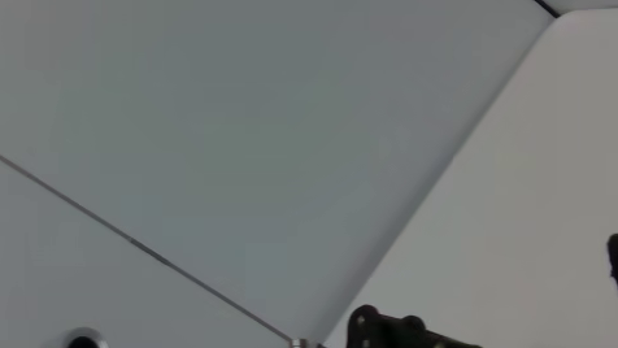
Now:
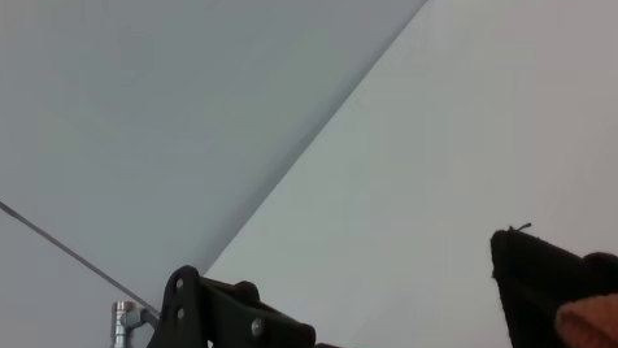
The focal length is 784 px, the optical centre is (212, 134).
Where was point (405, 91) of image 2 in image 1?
[533, 118]
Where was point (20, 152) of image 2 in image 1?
[169, 207]
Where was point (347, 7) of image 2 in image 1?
[465, 42]
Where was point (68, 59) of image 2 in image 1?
[205, 118]
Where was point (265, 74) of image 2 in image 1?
[390, 114]
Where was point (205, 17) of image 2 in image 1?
[327, 67]
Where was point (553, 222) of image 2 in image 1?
out of view
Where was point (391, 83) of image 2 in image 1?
[518, 112]
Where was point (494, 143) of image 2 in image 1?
out of view
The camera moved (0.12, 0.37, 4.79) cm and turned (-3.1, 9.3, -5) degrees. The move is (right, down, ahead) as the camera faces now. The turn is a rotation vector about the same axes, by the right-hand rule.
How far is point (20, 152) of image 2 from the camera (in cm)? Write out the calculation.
Same point in image 1: (169, 207)
Lens distortion: small
Corrected for the turn = (169, 207) rotated by (3.1, -9.3, 5) degrees = (35, 156)
Parallax in x = 35 - 20 = 15 px
Pixels from centre = 35 - 212 = -177 px
Depth = (focal length * move right - pixels from centre * move ahead) / parallax = (784 * 0.12 - (-177) * 4.79) / 15 = (94.08 - (-847.83)) / 15 = 941.91 / 15 = 62.8 cm
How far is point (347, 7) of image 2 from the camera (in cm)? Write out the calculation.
Same point in image 1: (465, 42)
Lens distortion: small
Corrected for the turn = (465, 42) rotated by (3.1, -9.3, 5) degrees = (340, 19)
Parallax in y = 19 - 7 = 12 px
Pixels from centre = 19 - 134 = -115 px
Depth = (focal length * move down - pixels from centre * move ahead) / parallax = (784 * 0.37 - (-115) * 4.79) / 12 = (290.08 - (-550.85)) / 12 = 840.93 / 12 = 70.1 cm
